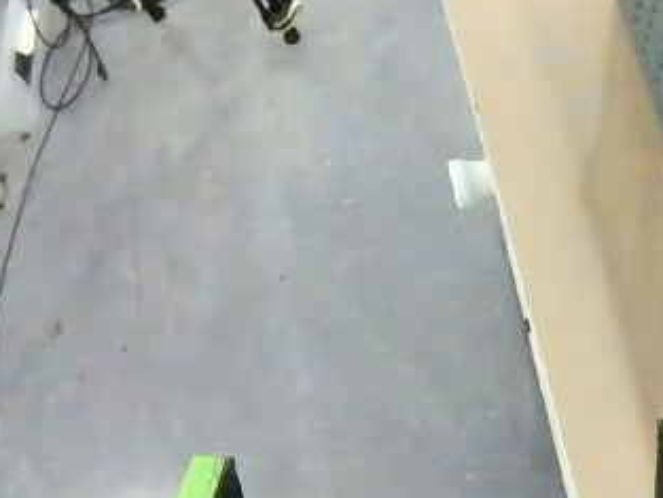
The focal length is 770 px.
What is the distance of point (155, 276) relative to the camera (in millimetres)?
1336

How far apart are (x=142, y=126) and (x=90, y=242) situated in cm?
24.1

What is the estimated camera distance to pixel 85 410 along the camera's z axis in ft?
4.244

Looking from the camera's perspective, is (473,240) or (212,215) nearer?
(473,240)

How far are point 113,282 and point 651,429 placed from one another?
1173mm

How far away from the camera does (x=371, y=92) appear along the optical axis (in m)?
1.347

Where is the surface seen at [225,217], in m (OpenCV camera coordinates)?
(-0.187, -0.055, 1.338)

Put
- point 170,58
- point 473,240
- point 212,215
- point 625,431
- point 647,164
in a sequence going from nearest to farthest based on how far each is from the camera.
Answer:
point 625,431 < point 647,164 < point 473,240 < point 212,215 < point 170,58

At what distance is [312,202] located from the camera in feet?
4.303

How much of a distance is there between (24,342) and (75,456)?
23.8 centimetres

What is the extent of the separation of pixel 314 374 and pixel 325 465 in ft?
0.484

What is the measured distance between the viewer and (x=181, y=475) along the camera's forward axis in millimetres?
1228

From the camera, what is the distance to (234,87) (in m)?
1.408

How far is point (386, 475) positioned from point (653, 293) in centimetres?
91.0

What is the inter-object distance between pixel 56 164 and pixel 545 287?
130.4 cm

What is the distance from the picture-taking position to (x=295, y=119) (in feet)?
4.473

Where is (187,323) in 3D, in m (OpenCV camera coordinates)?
(-0.249, 0.126, 1.299)

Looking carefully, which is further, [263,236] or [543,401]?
[263,236]

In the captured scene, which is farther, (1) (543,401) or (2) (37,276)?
(2) (37,276)

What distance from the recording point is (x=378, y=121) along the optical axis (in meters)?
1.326

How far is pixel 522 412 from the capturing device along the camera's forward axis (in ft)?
3.751

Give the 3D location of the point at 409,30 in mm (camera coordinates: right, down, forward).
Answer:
(137, -401, 1366)

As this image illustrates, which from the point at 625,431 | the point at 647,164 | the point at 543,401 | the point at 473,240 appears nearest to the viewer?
the point at 625,431
